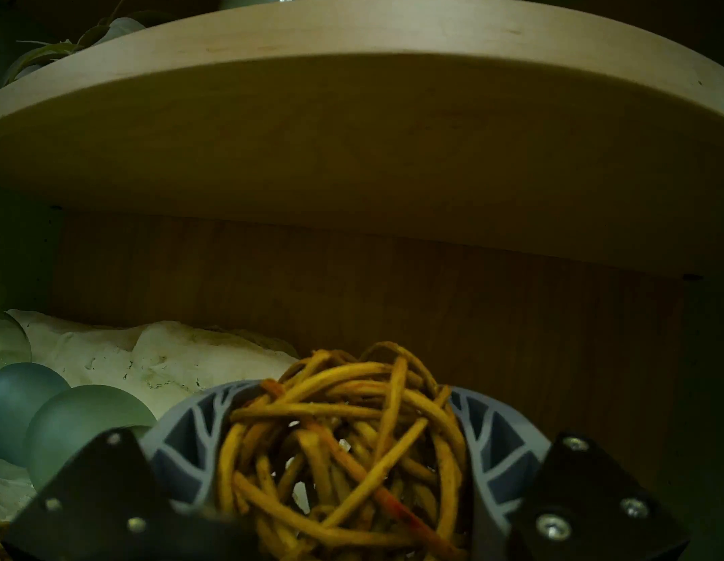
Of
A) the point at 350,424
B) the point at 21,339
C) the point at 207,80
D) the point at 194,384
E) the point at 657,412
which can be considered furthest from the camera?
the point at 657,412

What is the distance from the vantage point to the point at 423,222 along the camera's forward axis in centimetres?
29.9

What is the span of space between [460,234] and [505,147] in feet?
0.570

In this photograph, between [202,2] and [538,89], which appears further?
[202,2]

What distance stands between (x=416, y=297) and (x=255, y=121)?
10.00 inches

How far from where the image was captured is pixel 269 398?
0.286ft

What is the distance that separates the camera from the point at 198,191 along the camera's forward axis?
11.36 inches

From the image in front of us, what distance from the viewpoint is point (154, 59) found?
11.9 centimetres

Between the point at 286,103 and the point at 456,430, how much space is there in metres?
0.140

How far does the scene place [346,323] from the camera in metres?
0.369

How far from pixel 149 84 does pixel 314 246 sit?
0.266 metres

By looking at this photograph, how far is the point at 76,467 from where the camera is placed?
0.178 ft

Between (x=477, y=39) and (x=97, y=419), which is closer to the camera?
(x=477, y=39)

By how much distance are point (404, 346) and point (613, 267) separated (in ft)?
0.790

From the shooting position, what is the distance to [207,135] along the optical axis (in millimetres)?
174

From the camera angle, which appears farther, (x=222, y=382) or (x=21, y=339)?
(x=21, y=339)

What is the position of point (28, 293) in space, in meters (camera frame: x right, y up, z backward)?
(-0.521, -0.017, -0.411)

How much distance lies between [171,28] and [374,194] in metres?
0.160

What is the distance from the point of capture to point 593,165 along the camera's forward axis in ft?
0.475

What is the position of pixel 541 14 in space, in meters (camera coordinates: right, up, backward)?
(0.060, 0.089, -0.094)

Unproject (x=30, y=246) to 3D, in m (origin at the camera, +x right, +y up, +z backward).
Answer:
(-0.510, 0.057, -0.406)

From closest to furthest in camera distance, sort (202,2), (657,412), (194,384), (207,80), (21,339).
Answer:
(207,80) → (194,384) → (21,339) → (657,412) → (202,2)

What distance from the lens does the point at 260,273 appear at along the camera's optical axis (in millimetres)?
392
